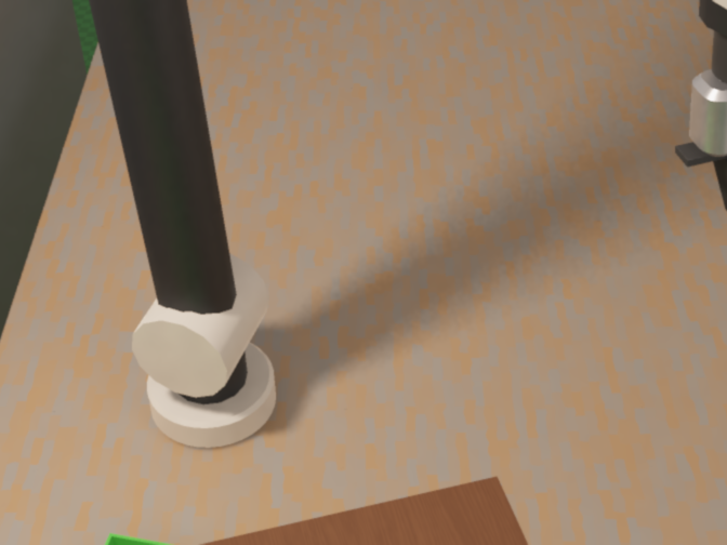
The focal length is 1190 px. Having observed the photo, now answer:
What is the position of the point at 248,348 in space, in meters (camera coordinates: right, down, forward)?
(-0.111, 0.074, 1.148)

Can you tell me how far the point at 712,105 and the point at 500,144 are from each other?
0.716 metres

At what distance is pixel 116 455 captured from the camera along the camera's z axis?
3.594 feet

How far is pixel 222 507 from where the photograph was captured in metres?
1.049

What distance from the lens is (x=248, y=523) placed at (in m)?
1.036

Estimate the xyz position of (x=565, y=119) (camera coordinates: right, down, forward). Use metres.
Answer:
(0.252, -0.191, 1.490)

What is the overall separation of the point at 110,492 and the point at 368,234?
0.427 meters

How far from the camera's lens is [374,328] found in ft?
3.990

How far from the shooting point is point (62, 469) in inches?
42.68

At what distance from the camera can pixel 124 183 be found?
140.8 cm

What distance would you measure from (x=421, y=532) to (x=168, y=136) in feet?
1.319

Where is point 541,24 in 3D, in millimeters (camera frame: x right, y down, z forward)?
(248, -347, 1666)

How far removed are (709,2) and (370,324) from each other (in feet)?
1.929

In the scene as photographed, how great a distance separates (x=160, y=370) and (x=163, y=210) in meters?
0.177

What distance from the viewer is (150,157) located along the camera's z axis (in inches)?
35.92

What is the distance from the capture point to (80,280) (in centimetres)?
127.9

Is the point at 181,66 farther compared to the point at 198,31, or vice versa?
the point at 198,31

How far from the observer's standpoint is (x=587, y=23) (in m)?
1.666

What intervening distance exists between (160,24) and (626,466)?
0.568 metres
